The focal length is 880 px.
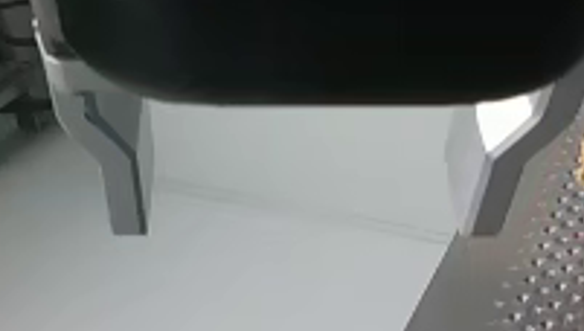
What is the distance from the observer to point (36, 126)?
2.25 metres

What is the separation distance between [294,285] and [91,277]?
0.42 metres

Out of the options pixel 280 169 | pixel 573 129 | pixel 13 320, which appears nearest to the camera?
pixel 573 129

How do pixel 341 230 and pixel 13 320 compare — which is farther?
pixel 341 230

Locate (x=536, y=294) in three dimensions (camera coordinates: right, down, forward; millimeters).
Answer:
(165, 88, 610)

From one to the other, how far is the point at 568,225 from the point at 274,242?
1136 mm

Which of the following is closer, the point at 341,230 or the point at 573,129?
the point at 573,129

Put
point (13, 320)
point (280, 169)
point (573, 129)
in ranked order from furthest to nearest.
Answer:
1. point (280, 169)
2. point (13, 320)
3. point (573, 129)

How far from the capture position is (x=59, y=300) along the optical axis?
1701mm

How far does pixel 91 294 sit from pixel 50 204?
35.5 centimetres

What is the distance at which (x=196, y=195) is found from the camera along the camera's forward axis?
194.5 cm

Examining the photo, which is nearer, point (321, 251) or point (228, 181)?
point (321, 251)

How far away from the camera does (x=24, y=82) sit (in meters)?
2.17

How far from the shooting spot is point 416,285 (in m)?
1.64

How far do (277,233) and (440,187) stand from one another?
1.163 feet

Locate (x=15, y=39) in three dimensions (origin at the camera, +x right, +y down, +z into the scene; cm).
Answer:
(-67.5, -31.0, 212.4)

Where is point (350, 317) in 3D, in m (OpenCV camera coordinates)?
(0.103, 0.272, 1.583)

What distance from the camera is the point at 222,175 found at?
187.1 cm

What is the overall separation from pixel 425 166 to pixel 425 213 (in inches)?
4.17

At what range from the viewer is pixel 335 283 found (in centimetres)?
165.9

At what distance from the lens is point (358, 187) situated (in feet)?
5.66

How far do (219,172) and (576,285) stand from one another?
1.31 meters

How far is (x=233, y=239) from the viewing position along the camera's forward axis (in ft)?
5.91
